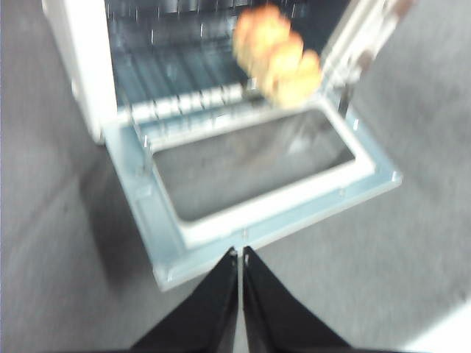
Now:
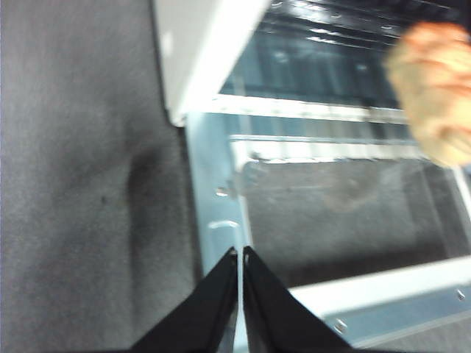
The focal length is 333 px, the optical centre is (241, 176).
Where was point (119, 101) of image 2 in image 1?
[60, 141]
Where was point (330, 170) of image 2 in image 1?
[236, 139]
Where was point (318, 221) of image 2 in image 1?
[233, 178]
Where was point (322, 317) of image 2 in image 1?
[232, 232]
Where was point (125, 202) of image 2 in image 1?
[81, 205]
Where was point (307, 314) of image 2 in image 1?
on the gripper
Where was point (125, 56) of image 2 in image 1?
[57, 110]
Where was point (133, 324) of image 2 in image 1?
[107, 279]
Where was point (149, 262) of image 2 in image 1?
[108, 238]
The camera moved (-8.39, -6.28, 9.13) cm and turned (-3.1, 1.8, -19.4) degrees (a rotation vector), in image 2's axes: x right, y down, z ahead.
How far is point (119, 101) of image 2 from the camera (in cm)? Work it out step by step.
In image 1: (60, 141)
Lens distortion: small
Without the rotation = (60, 141) rotated by (3.1, -1.8, 19.4) degrees = (70, 60)
Parallax in x = 70 − 119 = -49 px
Pixels from centre = 70 − 241 = -171 px
Depth = (focal length × move right − pixels from centre × move ahead) ÷ parallax = (333 × (-8.39) − (-171) × 9.13) ÷ (-49) = (-2793.87 − (-1561.23)) ÷ (-49) = -1232.64 ÷ (-49) = 25.2 cm
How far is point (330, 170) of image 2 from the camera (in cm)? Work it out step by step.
In image 1: (236, 139)
Lens distortion: small
Without the rotation = (236, 139) rotated by (3.1, -1.8, 19.4) degrees = (241, 120)
Parallax in x = 241 − 330 = -89 px
Pixels from centre = 241 − 241 = 0 px
Depth = (focal length × move right − pixels from centre × move ahead) ÷ parallax = (333 × (-8.39) − 0 × 9.13) ÷ (-89) = (-2793.87 − 0) ÷ (-89) = -2793.87 ÷ (-89) = 31.4 cm
